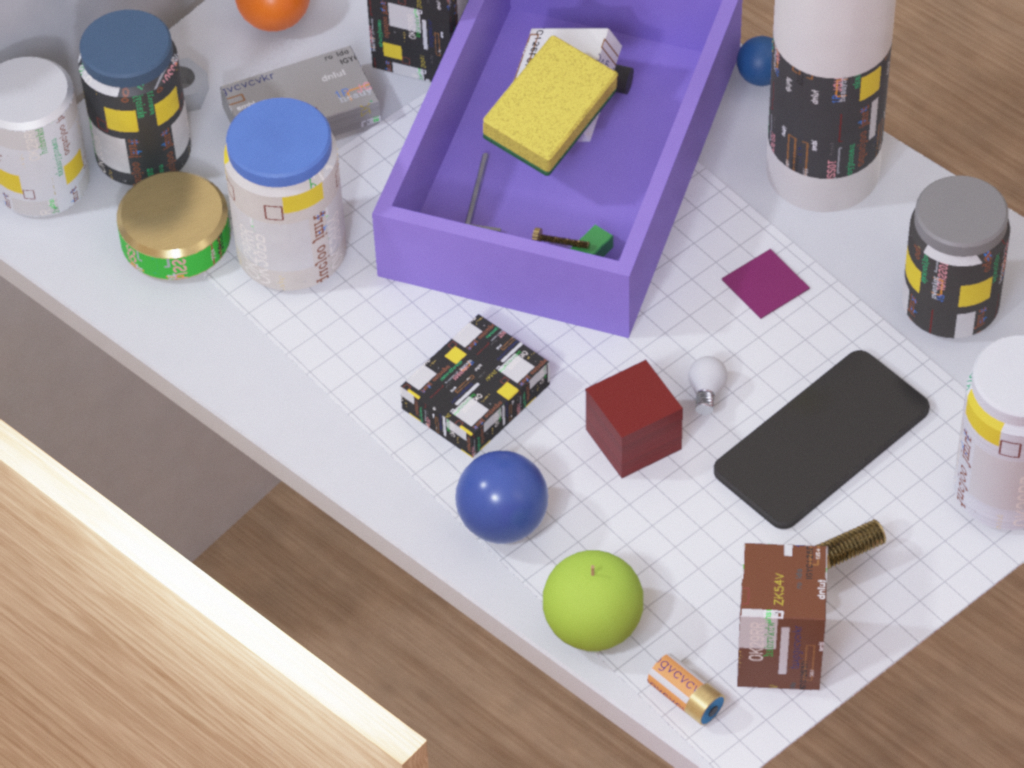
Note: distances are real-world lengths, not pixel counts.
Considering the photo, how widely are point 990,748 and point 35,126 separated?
1142 millimetres

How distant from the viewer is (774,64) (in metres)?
2.606

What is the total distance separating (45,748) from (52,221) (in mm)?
510

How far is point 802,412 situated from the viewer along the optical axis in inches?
101.09

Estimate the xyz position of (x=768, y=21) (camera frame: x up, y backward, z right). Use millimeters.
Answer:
(392, -3785, 277)

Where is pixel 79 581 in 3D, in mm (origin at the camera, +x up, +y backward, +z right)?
(-118, -2094, -259)

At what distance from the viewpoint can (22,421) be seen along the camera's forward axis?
3002 mm

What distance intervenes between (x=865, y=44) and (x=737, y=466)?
320mm

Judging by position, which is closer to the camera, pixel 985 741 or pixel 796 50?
pixel 796 50

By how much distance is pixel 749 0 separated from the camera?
149.78 inches

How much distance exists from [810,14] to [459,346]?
35.4 centimetres

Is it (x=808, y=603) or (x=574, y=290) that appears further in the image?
(x=574, y=290)

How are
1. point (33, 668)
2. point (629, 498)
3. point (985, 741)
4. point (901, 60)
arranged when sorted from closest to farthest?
1. point (33, 668)
2. point (629, 498)
3. point (985, 741)
4. point (901, 60)

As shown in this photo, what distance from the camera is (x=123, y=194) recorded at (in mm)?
2720

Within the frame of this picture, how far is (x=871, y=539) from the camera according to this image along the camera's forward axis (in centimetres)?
248.1

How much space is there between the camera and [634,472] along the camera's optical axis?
2.549 meters

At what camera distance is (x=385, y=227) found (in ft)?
8.566

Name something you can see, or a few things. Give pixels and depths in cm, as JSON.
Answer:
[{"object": "tile", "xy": [765, 283], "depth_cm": 264.7}, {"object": "box", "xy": [782, 616], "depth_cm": 236.3}]
